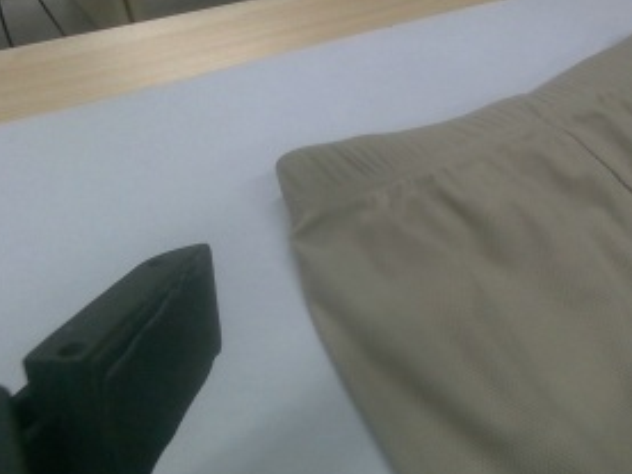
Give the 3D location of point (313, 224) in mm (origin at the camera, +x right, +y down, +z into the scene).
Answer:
(0, -4, 175)

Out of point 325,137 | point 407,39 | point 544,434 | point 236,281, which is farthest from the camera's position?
point 407,39

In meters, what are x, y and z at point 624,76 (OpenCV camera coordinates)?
(0.160, -0.084, 0.238)

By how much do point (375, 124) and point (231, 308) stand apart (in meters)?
0.109

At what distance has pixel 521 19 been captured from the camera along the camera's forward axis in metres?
0.292

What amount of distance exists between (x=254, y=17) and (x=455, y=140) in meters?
0.191

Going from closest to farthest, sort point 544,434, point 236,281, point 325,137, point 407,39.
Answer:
1. point 544,434
2. point 236,281
3. point 325,137
4. point 407,39

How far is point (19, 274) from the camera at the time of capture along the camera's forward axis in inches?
6.83

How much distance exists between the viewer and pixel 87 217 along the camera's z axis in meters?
0.189

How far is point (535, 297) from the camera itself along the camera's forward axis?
0.529ft

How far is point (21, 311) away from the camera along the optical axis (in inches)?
6.48

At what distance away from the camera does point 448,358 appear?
14.8cm

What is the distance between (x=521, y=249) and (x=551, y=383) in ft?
0.166

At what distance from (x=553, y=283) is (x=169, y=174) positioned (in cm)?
15.0

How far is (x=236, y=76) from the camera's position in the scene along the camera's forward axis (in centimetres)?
24.6

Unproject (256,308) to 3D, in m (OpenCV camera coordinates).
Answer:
(-0.018, 0.023, 0.163)

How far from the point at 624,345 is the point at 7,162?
0.768 ft

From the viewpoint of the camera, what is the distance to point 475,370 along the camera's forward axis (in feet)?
0.477

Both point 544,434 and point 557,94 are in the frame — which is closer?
point 544,434

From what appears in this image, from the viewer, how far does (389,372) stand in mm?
146

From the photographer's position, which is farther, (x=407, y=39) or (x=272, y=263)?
(x=407, y=39)

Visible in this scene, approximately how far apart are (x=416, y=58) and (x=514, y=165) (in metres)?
0.096
